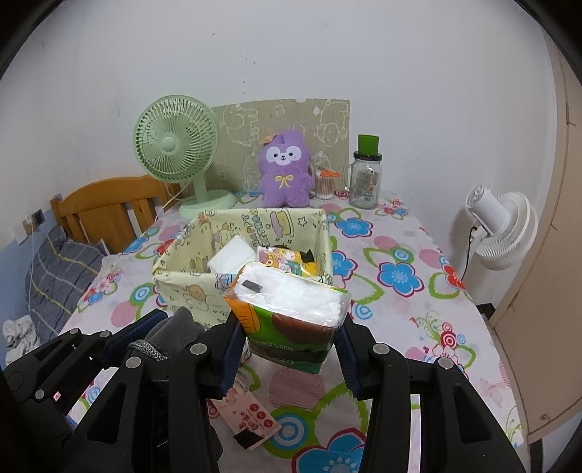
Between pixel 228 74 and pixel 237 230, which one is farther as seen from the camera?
pixel 228 74

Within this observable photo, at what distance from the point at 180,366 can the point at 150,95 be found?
2.708 ft

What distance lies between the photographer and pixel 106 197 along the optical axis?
691 mm

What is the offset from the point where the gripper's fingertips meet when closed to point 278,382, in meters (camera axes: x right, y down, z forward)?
(-0.013, 0.106, 0.079)

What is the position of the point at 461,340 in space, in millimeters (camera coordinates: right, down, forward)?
(233, 122, 217)

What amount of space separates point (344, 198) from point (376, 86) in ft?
1.19

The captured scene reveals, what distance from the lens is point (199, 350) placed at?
0.244 feet

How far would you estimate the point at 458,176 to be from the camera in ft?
1.93

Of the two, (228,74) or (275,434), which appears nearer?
(275,434)

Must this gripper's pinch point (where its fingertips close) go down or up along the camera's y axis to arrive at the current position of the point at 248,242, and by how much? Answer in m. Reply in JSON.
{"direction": "up", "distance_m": 0.048}

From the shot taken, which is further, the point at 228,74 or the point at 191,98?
the point at 228,74

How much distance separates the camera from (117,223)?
0.76 metres

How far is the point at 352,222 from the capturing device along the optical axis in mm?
494

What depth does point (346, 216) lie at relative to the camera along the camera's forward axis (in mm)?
518

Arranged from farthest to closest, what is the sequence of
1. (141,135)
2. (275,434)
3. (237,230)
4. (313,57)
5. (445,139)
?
(445,139) > (313,57) > (141,135) > (237,230) > (275,434)

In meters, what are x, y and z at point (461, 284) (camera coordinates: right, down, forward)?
(0.302, 0.062, 0.303)

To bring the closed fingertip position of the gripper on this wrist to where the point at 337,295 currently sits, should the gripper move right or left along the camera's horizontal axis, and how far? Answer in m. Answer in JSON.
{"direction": "right", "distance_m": 0.020}

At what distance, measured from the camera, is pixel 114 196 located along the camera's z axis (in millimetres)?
689

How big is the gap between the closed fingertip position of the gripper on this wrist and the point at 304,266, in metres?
0.15

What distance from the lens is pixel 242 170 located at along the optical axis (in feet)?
2.18

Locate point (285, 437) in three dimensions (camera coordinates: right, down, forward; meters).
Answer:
(-0.003, 0.178, 0.156)

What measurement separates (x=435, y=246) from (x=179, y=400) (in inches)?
19.37

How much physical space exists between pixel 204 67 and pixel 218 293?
670 millimetres

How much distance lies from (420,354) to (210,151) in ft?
1.77

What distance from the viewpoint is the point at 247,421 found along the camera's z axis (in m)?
0.16

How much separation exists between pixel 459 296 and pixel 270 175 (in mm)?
496

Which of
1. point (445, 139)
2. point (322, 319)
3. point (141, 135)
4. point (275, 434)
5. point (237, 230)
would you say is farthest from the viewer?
point (445, 139)
